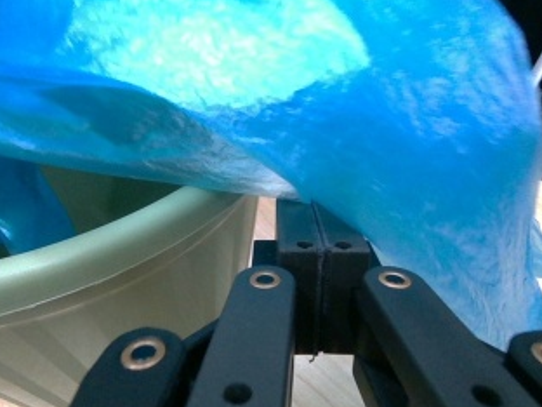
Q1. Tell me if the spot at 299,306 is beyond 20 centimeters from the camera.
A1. no

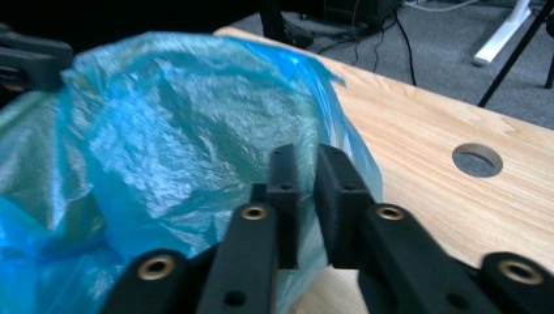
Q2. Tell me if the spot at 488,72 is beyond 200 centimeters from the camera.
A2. no

